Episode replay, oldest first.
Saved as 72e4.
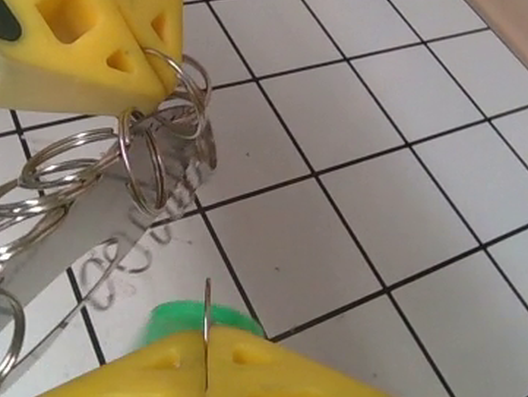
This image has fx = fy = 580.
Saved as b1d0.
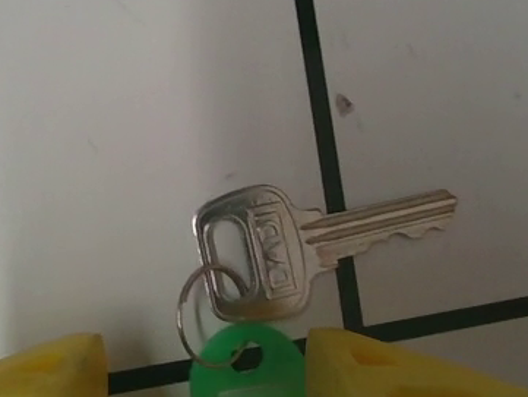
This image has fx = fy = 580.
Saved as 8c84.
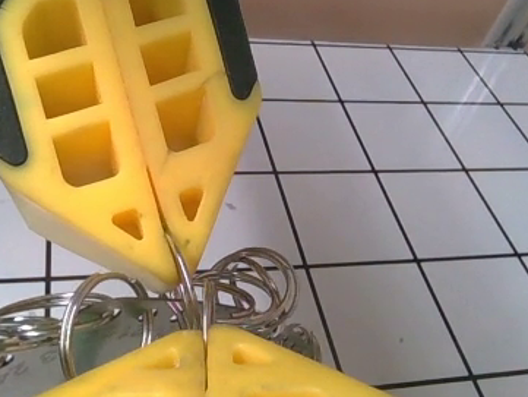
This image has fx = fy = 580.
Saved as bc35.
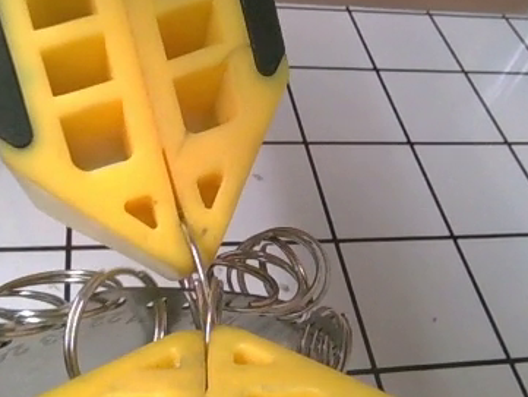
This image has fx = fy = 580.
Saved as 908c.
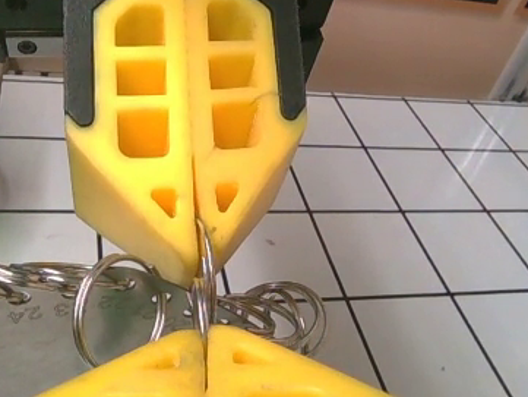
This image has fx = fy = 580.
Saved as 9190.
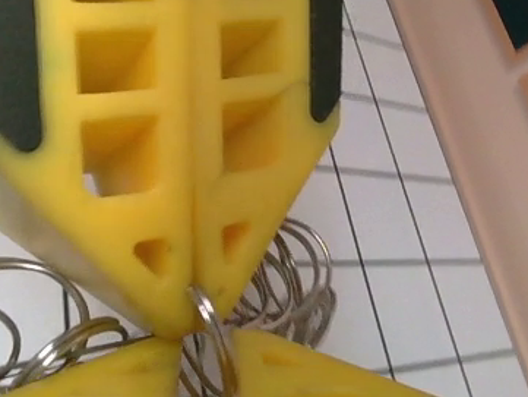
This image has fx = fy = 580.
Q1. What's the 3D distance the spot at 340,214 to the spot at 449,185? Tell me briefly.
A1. Approximately 20.6 centimeters.

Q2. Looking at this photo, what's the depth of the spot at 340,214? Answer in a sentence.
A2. The camera is 59.5 centimeters from the spot at 340,214.

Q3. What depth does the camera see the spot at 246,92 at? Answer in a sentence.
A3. That's 7.9 centimeters.

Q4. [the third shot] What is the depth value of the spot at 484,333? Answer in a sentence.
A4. The spot at 484,333 sits about 47.9 centimeters away.

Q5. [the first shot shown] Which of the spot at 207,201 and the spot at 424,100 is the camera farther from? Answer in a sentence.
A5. That would be the spot at 424,100.

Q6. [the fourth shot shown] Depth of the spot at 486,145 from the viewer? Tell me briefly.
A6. Depth: 56.3 centimeters.

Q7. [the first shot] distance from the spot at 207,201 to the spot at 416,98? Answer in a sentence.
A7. It's about 23.8 centimeters.

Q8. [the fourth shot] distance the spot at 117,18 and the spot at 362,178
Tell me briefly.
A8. Roughly 42.8 centimeters in a straight line.

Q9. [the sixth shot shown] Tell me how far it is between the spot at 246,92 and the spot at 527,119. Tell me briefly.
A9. Approximately 71.7 centimeters.

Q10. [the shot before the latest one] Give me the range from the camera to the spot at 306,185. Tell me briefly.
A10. About 59.7 centimeters from the camera.

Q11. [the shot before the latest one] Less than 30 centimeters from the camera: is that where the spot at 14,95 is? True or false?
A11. false

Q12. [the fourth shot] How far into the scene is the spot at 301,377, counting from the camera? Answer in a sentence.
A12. Its depth is about 7.6 centimeters.

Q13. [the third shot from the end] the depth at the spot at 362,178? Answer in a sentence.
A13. It's roughly 50.4 centimeters from the lens.

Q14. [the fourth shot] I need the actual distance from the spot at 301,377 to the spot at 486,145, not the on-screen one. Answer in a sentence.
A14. It comes to 53.2 centimeters.

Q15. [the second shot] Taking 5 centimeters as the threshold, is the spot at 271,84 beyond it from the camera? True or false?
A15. true

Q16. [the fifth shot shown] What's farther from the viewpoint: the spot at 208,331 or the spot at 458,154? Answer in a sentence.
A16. The spot at 458,154 is further.

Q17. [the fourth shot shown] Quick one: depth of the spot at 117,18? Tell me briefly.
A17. Depth: 8.9 centimeters.

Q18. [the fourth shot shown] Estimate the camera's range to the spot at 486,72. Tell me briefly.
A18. Approximately 63.7 centimeters.

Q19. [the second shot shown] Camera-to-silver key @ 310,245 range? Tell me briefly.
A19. 11.5 centimeters.

